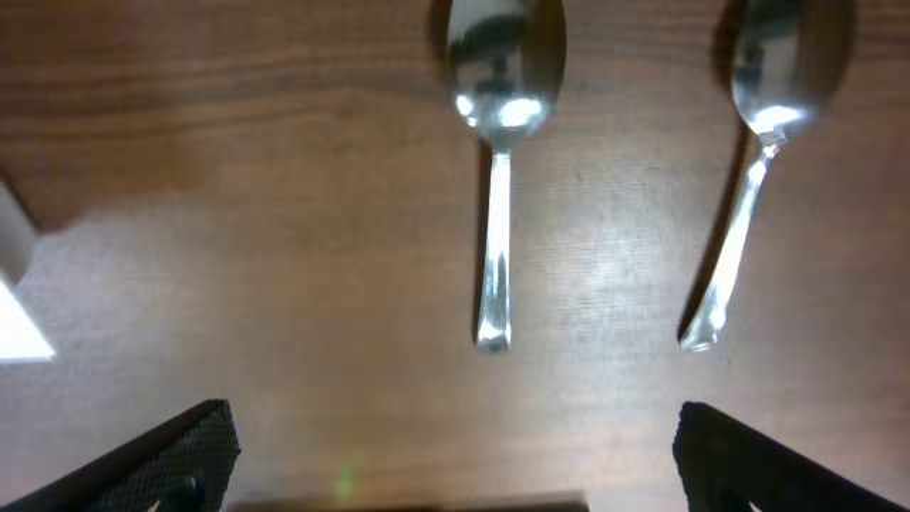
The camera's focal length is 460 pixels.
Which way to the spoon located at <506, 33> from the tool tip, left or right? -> Right.
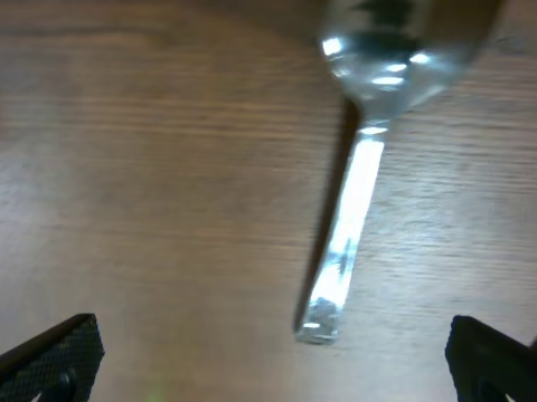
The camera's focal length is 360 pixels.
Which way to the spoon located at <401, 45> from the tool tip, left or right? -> Right.
